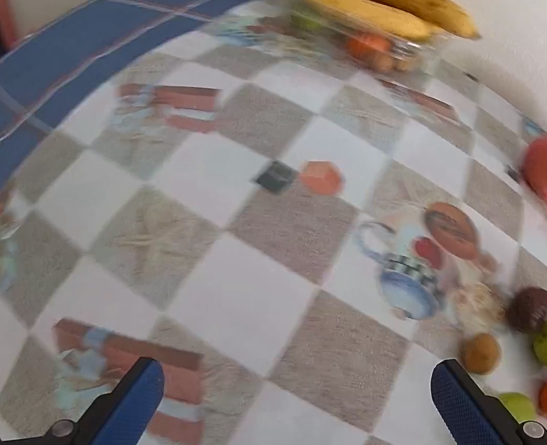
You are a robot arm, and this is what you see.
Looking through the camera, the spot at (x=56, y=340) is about 5.9 inches away.
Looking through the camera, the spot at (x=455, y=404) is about 3.0 inches away.
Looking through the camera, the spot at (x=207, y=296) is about 6.9 inches away.
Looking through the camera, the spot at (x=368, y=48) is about 11.3 inches away.
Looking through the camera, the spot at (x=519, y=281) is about 7.8 inches away.
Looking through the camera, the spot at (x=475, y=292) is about 7.6 inches away.
